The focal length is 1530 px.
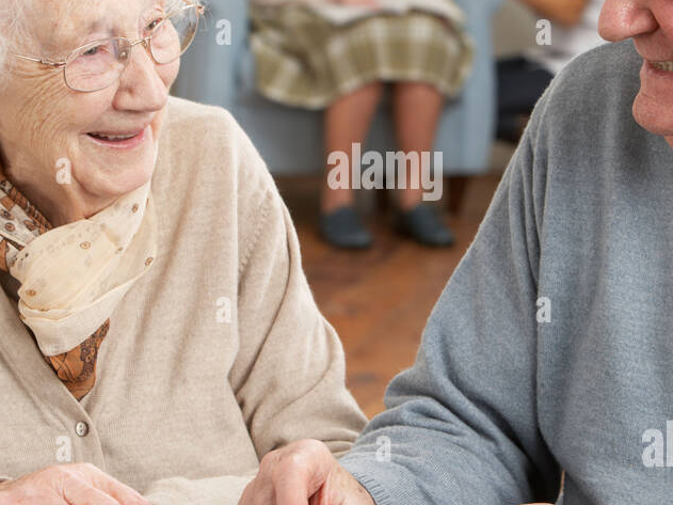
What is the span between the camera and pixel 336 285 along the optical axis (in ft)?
15.6

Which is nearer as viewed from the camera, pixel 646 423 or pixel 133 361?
pixel 646 423

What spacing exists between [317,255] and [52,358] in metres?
3.75

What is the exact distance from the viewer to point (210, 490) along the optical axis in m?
1.37

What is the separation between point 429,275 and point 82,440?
347 cm

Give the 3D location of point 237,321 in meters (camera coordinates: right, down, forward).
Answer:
(-0.10, 0.07, 1.57)

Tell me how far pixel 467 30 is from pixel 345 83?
1.74 ft

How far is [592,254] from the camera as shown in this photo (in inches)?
52.7

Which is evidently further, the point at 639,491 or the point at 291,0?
the point at 291,0

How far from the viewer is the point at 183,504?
1.32 metres

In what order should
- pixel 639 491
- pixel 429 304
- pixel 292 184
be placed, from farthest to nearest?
pixel 292 184 > pixel 429 304 > pixel 639 491

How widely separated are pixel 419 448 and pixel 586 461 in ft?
0.47

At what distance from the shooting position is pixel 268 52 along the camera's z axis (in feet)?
17.5

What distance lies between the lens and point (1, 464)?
148 centimetres

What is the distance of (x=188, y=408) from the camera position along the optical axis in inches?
60.1

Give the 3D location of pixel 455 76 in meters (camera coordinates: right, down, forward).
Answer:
(0.43, -0.63, 5.47)

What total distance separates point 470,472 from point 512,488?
64mm

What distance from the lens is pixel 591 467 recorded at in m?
1.30

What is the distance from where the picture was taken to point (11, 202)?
148 centimetres

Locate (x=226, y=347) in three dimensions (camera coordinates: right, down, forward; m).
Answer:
(-0.11, 0.10, 1.54)

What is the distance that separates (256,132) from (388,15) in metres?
0.63

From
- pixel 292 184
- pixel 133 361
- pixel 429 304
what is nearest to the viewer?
pixel 133 361

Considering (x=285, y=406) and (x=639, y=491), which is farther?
(x=285, y=406)
